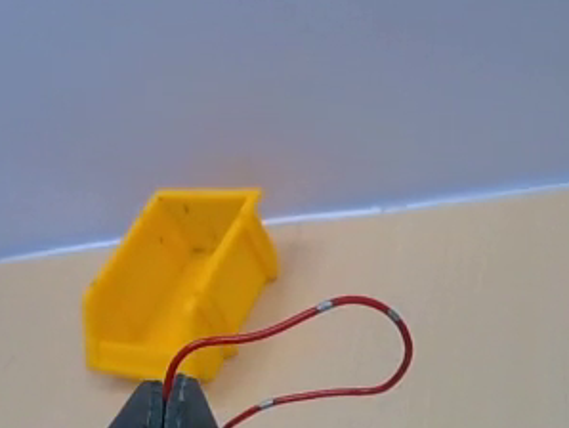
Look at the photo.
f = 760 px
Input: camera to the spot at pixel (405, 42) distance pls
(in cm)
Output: 60.6 centimetres
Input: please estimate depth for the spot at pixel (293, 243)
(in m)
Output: 0.720 metres
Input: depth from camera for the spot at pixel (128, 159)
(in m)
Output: 0.743 metres
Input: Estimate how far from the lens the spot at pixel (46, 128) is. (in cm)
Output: 73.8 centimetres
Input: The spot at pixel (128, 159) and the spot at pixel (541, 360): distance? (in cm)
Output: 42.1 centimetres
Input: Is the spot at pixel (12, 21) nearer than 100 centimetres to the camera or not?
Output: yes
